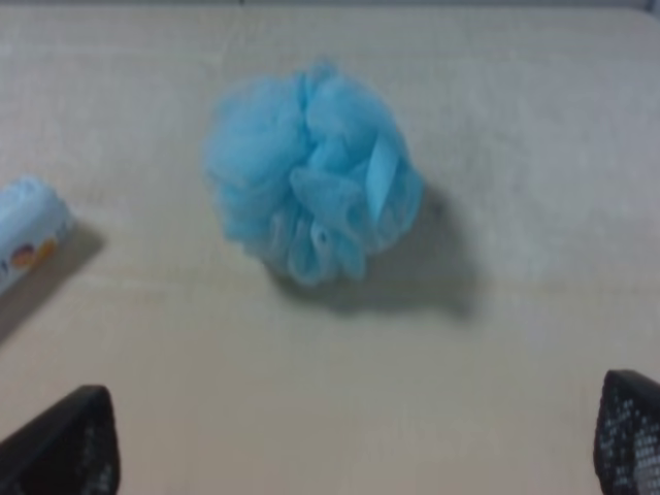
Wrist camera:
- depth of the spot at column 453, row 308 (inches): 17.1
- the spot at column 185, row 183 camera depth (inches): 19.8
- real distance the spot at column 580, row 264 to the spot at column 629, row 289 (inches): 1.4
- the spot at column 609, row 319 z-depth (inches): 17.0
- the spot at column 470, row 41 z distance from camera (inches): 24.8
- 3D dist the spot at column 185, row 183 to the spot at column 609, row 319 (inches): 13.0
